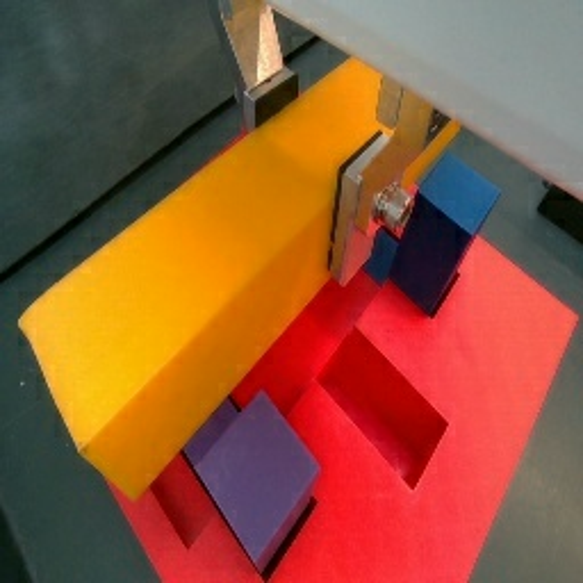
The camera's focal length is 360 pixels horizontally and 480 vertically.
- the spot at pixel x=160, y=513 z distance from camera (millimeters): 160
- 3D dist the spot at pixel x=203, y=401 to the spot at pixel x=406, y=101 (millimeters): 85
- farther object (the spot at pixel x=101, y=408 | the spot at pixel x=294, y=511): spot at pixel x=294, y=511
